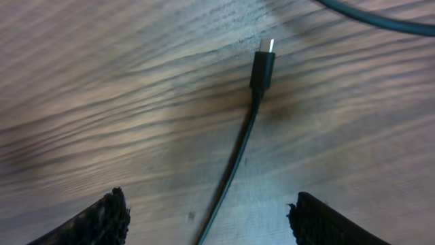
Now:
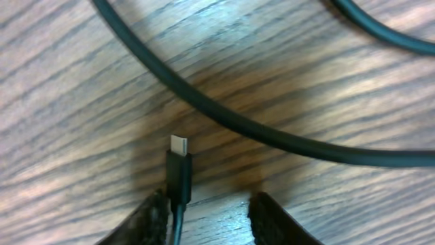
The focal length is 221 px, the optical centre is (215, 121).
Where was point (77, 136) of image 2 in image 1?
[191, 38]
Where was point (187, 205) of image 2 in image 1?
[260, 98]
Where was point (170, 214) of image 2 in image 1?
[248, 102]
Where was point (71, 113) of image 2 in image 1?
[190, 20]
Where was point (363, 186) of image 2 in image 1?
[393, 95]
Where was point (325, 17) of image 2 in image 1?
out of view
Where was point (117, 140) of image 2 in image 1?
[219, 43]
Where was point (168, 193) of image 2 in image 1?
[250, 85]
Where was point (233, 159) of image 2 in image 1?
[300, 65]
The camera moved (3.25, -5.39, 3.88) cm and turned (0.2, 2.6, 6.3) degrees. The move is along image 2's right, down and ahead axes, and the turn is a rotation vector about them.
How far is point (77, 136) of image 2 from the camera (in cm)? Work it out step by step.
Match in image 1: (191, 38)
Lens distortion: small
With the camera's turn undone = (191, 38) rotated by (-0.2, -2.6, -6.3) degrees = (172, 42)
Parallax in x = 172 - 77 = 95 px
Pixels from centre = 172 - 215 = -43 px
Depth = (focal length · move right - pixels from centre · move ahead) / parallax = (221 · 3.25 - (-43) · 3.88) / 95 = (718.25 - (-166.84)) / 95 = 885.09 / 95 = 9.3 cm
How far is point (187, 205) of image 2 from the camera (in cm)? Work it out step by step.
Match in image 1: (260, 98)
Lens distortion: small
With the camera's turn undone = (260, 98) rotated by (-0.2, -2.6, -6.3) degrees = (247, 95)
Parallax in y = 95 - 205 = -110 px
Pixels from centre = 95 - 121 = -26 px
Depth = (focal length · move down - pixels from centre · move ahead) / parallax = (221 · (-5.39) - (-26) · 3.88) / (-110) = (-1191.19 - (-100.88)) / (-110) = -1090.31 / (-110) = 9.9 cm
